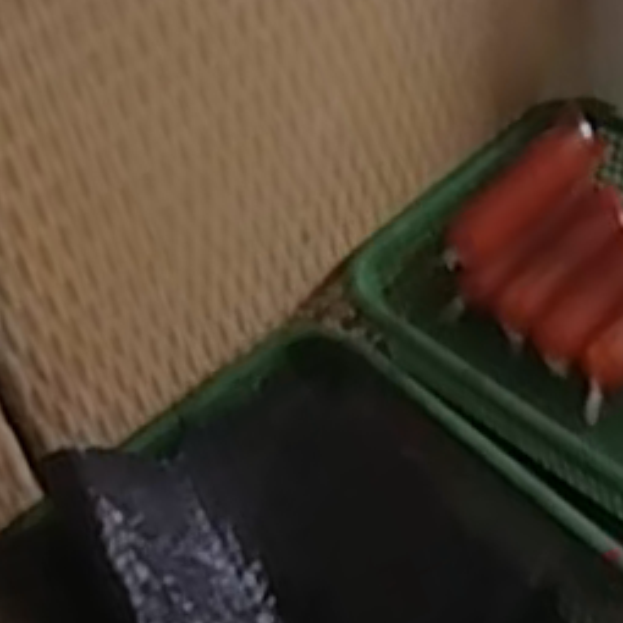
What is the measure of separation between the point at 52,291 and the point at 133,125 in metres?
0.10

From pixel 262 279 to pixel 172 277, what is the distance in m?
0.08

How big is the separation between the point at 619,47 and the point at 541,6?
6.5 centimetres

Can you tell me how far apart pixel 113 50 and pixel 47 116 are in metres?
0.05

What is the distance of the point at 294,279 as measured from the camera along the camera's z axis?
921 millimetres

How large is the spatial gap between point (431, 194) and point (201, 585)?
36.4 centimetres

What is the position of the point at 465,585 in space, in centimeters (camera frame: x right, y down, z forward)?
(9.1, 16.2, 83.0)

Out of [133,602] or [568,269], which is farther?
[568,269]

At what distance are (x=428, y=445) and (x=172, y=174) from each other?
0.23 metres

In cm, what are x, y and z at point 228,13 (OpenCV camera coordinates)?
(-4.4, -15.9, 76.5)

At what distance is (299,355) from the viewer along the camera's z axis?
891 millimetres

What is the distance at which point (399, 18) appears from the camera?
2.857 feet

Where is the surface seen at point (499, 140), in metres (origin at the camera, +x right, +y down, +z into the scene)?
(0.135, -0.123, 1.014)

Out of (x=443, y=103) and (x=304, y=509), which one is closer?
(x=304, y=509)

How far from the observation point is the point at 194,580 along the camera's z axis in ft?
2.45

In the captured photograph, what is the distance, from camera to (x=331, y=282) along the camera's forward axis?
0.95 metres

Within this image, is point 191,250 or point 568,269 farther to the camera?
point 568,269

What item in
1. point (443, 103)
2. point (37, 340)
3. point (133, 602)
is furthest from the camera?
point (443, 103)

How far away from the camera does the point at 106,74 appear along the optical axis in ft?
2.39

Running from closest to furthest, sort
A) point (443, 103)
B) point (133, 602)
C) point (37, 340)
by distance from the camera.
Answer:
point (133, 602) → point (37, 340) → point (443, 103)

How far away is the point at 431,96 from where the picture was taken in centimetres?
94.1

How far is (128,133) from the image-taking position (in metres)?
0.76

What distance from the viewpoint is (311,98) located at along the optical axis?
0.85 metres
